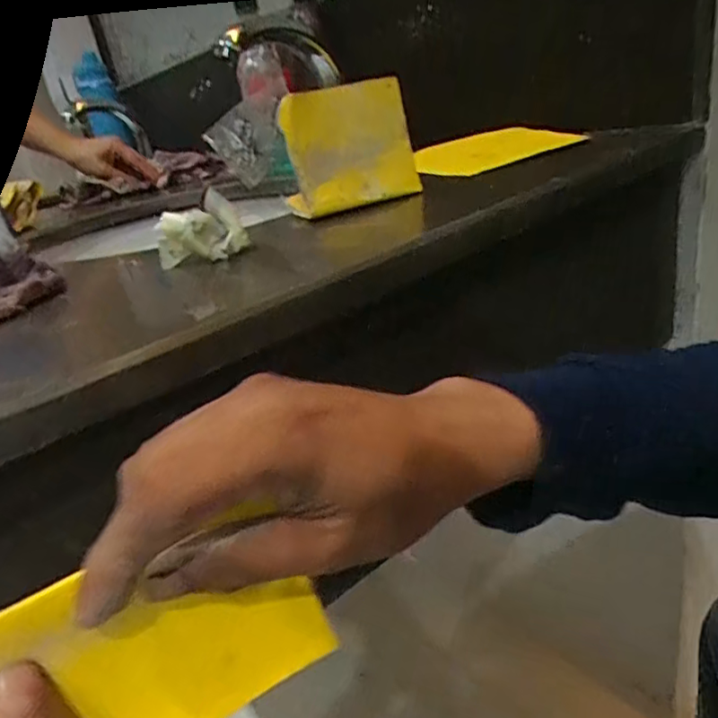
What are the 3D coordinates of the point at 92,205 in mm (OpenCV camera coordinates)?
(-417, -241, 902)

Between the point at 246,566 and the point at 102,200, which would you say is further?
the point at 102,200

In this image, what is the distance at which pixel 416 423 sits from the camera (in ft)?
0.70

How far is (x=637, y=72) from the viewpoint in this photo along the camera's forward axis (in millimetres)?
440

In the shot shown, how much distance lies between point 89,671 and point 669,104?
2.077 ft

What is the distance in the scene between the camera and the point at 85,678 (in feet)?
0.63

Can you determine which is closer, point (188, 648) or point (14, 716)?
point (14, 716)

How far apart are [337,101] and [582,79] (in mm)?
169

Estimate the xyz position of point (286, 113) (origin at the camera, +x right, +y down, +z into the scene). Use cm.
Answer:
(-4.7, -15.9, 37.2)

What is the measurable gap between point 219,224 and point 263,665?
0.24 meters

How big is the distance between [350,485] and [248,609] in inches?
2.83

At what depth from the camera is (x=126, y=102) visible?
129.4cm

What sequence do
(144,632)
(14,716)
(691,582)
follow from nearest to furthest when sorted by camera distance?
(14,716), (144,632), (691,582)

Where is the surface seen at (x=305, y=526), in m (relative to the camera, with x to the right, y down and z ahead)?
(-0.018, 0.056, 0.194)

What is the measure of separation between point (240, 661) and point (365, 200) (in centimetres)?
29.6

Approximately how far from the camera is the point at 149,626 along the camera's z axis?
20.1cm

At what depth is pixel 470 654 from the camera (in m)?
1.00

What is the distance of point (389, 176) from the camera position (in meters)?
0.40

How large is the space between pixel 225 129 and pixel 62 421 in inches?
22.87

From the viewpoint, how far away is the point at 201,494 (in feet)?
0.56

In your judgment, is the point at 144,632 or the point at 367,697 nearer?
the point at 144,632

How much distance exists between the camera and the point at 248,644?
21.6cm

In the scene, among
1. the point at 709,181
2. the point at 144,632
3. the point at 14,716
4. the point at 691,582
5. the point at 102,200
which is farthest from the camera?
the point at 102,200
